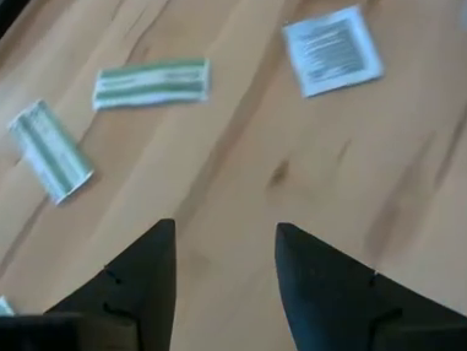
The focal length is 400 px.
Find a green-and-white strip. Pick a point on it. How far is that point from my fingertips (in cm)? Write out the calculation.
Where the fingertips would meet: pixel (230, 238), depth ≈ 11.0 cm
Green-and-white strip: pixel (52, 154), depth ≈ 29.6 cm
Forward = object depth − fingertip depth = 29.6 − 11.0 = 18.6 cm
Right of the fingertips ≈ -11.6 cm
Down from the fingertips ≈ -3.0 cm
Straight-line distance = √(forward² + right² + down²) = √(18.6² + (-11.6)² + (-3.0)²) = 22.1 cm
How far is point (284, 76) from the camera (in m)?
0.272
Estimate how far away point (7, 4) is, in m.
0.348
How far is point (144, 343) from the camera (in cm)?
6.7
